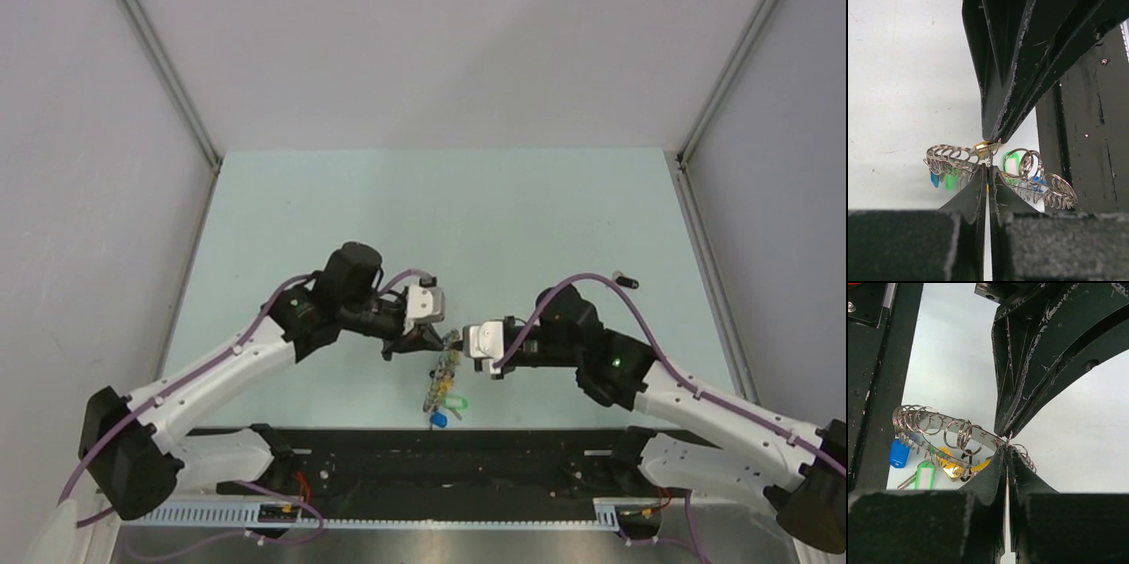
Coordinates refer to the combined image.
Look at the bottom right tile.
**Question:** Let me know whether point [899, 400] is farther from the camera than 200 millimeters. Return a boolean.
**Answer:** True

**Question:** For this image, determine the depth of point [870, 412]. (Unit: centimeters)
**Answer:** Around 32.3 centimeters.

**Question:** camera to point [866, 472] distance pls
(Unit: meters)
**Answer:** 0.301 meters from the camera.

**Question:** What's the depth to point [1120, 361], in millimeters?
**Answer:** It's 570 millimeters away.

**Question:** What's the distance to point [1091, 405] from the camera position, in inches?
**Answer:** The camera is 19.0 inches from point [1091, 405].

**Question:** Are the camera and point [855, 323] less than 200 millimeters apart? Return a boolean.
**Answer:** False

